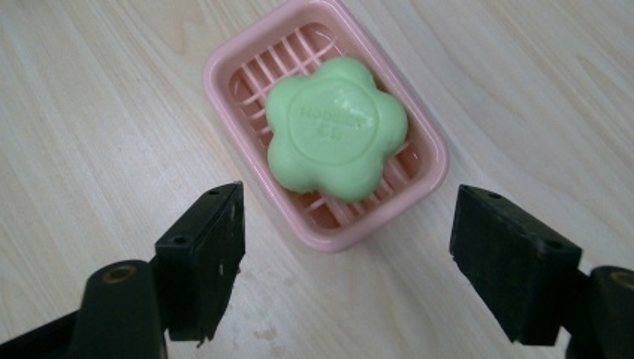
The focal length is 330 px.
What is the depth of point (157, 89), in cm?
20.4
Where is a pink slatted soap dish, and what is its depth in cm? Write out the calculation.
Pixel: (308, 33)
Opposite edges: (258, 23), (391, 218)
Size in pixels = sqrt((391 - 258)^2 + (218 - 23)^2) = 236 px
Physical size ≈ 11.9 cm
Distance from the camera = focal length * physical size / size in pixels = 330 * 11.9 / 236 = 16.6 cm
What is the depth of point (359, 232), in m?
0.154
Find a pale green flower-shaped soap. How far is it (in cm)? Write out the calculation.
Pixel: (337, 121)
Opposite edges: (336, 59), (336, 198)
Size in pixels = 198 - 59 = 139 px
Physical size ≈ 6.2 cm
Distance from the camera = focal length * physical size / size in pixels = 330 * 6.2 / 139 = 14.7 cm
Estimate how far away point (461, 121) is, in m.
0.185
